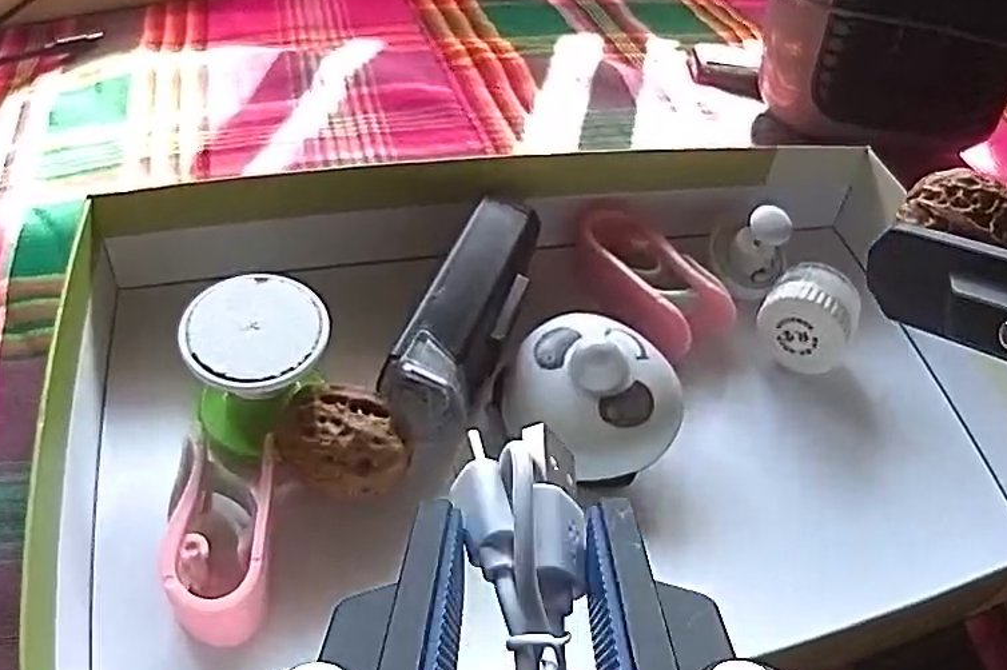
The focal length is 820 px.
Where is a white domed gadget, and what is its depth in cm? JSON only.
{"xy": [815, 307], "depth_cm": 20.8}
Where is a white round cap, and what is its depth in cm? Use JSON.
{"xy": [251, 331], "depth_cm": 17.1}
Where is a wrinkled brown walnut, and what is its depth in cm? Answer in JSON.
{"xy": [971, 206], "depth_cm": 14.1}
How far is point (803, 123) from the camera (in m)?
0.304
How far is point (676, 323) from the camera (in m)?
0.212
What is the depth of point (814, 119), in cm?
29.9
